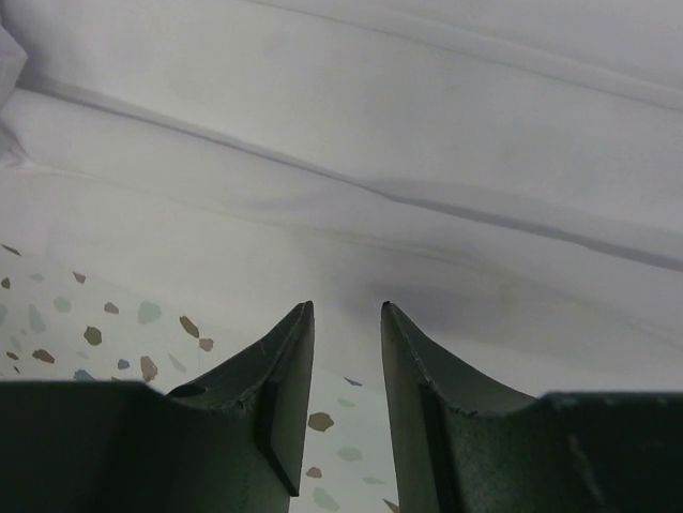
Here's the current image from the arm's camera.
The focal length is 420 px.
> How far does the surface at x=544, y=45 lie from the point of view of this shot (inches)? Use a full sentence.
The estimated depth of the surface at x=544, y=45 from the camera is 4.9in.
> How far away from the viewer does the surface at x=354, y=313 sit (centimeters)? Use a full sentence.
Seen from the camera, the surface at x=354, y=313 lies at a depth of 18.5cm.
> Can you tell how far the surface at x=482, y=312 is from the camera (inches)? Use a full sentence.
The camera sees the surface at x=482, y=312 at a depth of 6.4in.
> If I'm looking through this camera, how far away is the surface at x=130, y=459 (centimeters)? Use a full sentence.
From where the picture was taken, the surface at x=130, y=459 is about 3.4cm away.
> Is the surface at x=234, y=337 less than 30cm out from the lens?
Yes.
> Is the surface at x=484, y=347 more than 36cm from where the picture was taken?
No.
